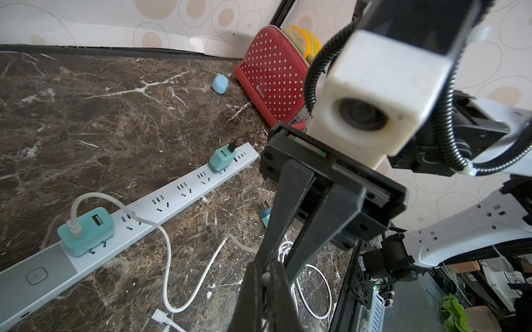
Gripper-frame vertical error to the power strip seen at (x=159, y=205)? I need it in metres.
0.090 metres down
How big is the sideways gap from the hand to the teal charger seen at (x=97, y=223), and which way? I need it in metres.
0.179 metres to the left
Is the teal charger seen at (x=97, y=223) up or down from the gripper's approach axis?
down
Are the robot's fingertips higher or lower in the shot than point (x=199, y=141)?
lower
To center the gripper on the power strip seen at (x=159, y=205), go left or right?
left
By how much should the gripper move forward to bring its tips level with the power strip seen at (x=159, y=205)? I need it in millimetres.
164 millimetres
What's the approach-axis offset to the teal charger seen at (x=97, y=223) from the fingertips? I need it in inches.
3.5 inches
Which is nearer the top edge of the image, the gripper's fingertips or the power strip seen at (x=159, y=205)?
the power strip seen at (x=159, y=205)
